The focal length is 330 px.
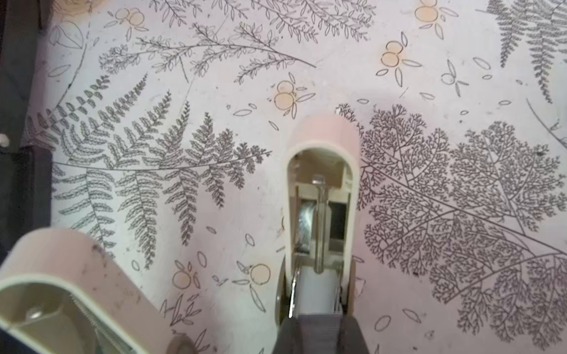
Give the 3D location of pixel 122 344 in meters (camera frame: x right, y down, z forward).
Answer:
(-0.050, 0.049, 0.116)

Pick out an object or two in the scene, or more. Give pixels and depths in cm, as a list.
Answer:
- small cream stapler [320, 178]: 9.2 cm
- ribbed grey staple strip [319, 353]: 8.7 cm

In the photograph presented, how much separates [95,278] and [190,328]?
5.9 cm

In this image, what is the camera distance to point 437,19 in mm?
173

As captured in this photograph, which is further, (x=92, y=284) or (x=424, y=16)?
(x=424, y=16)

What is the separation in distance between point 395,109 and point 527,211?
0.242 ft

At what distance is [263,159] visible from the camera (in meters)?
0.16

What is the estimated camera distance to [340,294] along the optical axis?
0.393 feet

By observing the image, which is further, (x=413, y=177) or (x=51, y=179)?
(x=51, y=179)

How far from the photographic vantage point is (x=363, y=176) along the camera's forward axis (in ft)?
0.50

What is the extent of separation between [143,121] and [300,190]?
11.7 cm

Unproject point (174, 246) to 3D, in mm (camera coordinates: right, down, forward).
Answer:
(-47, 28, 157)

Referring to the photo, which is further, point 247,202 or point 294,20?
point 294,20

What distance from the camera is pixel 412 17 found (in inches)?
6.90

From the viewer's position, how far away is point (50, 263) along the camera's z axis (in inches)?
3.57

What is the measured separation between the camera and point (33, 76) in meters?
0.20

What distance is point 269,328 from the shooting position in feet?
0.46

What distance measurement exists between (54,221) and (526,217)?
0.21 metres
